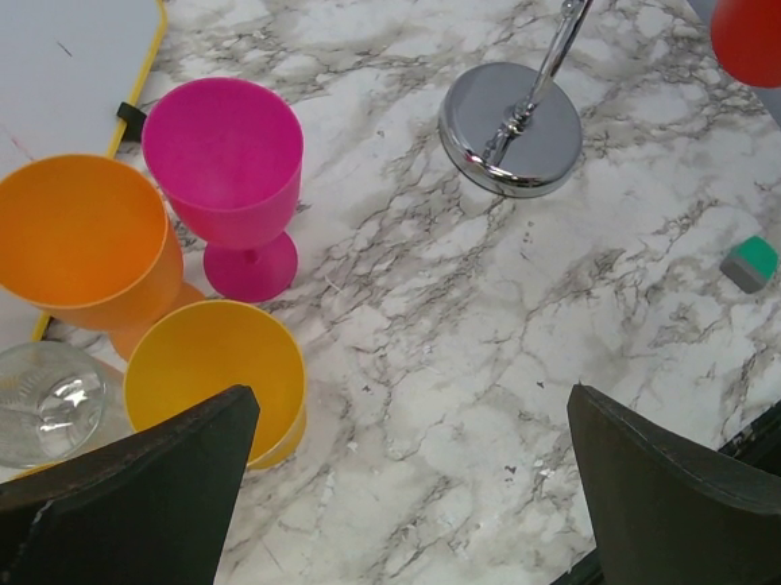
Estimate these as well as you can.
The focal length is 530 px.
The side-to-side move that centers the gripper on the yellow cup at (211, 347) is 11.6 cm to the left.
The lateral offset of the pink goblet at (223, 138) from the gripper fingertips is 12.4 cm to the left.
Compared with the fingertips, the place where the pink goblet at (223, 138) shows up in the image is higher.
